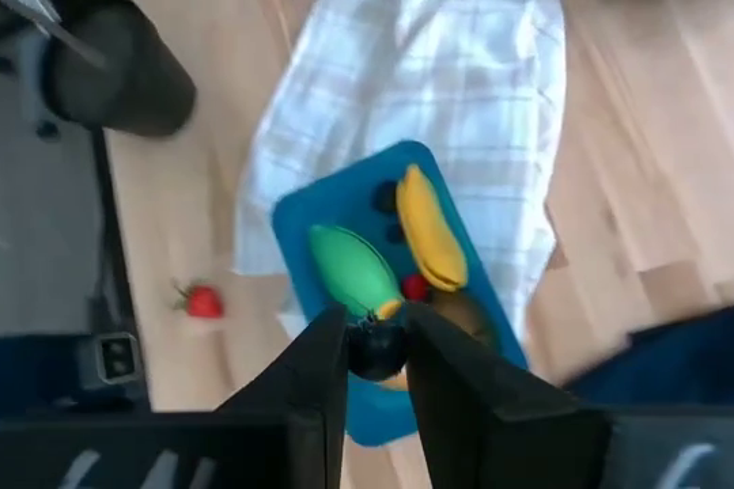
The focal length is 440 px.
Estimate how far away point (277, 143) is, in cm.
42.8
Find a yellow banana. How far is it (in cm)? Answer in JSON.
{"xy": [441, 260], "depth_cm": 32.1}
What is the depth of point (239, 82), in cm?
45.3
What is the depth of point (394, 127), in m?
0.38
